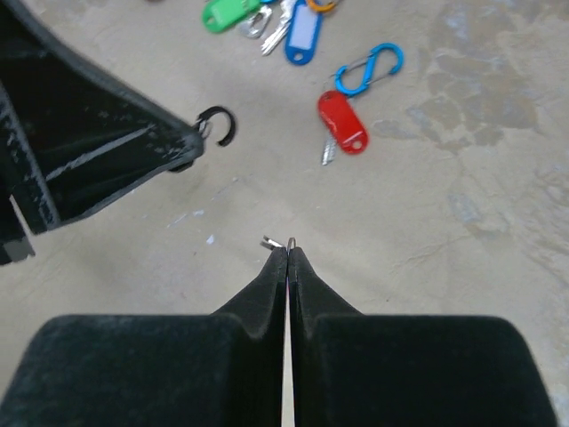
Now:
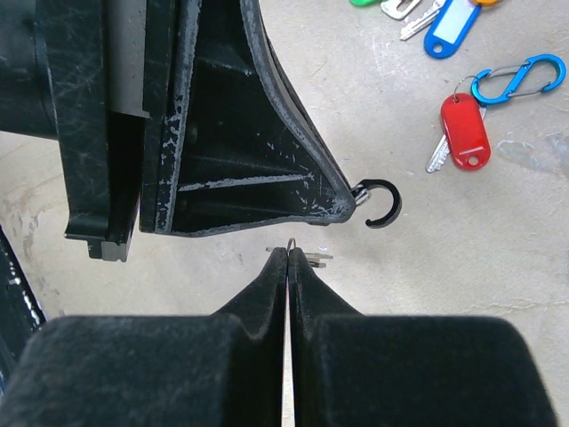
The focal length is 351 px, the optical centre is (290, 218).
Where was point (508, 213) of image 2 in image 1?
[397, 180]
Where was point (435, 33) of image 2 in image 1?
[291, 43]
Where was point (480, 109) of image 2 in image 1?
[349, 100]
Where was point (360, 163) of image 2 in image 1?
[264, 175]
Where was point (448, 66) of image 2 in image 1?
[311, 69]
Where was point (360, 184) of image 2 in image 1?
moved
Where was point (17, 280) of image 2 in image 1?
out of view
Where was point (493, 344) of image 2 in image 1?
on the gripper
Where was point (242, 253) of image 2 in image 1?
[183, 290]
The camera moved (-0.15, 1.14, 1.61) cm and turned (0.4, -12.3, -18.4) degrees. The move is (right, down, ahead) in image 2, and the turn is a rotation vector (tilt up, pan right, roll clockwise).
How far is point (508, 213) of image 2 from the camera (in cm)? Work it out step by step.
In image 1: (397, 180)
Lens distortion: small
With the camera's turn undone = (397, 180) rotated by (-0.4, 12.3, 18.4) degrees = (492, 231)
Shift in y = 231 − 213 = 18 px
Pixels from centre = 231 − 218 = 13 px
Depth = (focal length × move down − pixels from centre × move ahead) ÷ shift = (351 × 1.14 − 13 × 1.61) ÷ 18 = (400.14 − 20.93) ÷ 18 = 379.21 ÷ 18 = 21.1 cm
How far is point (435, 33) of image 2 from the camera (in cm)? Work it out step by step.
In image 1: (291, 43)
Lens distortion: small
With the camera's turn undone = (291, 43) rotated by (-0.4, 12.3, 18.4) degrees = (424, 61)
Shift in y = 61 − 33 = 28 px
Pixels from centre = 61 − 218 = -157 px
Depth = (focal length × move down − pixels from centre × move ahead) ÷ shift = (351 × 1.14 − (-157) × 1.61) ÷ 28 = (400.14 − (-252.77)) ÷ 28 = 652.91 ÷ 28 = 23.3 cm
